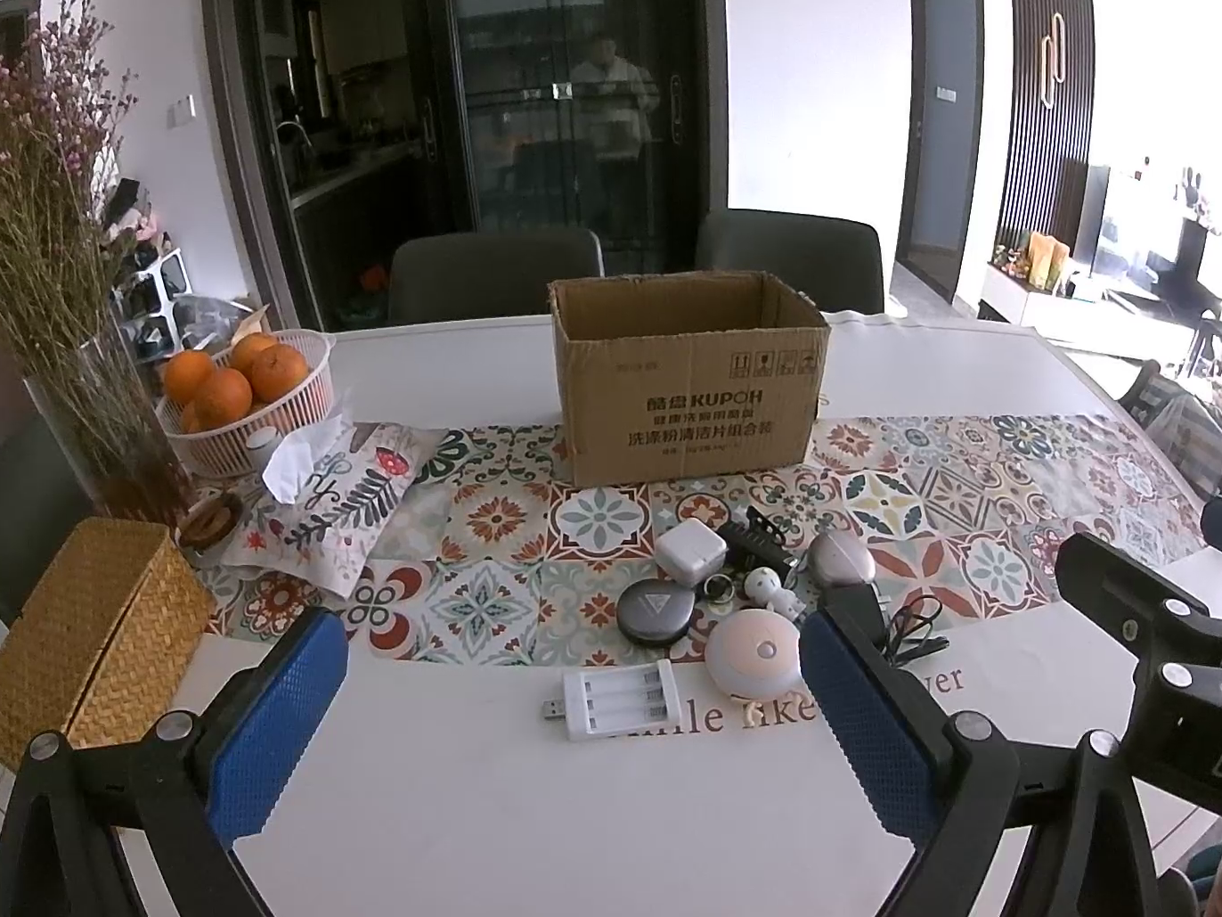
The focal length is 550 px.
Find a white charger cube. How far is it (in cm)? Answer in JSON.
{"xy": [690, 552], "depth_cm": 41.0}
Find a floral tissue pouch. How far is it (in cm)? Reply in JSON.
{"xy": [323, 536], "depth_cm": 40.8}
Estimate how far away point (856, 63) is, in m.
1.130
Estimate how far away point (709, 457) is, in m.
0.499
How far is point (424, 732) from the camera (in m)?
0.332
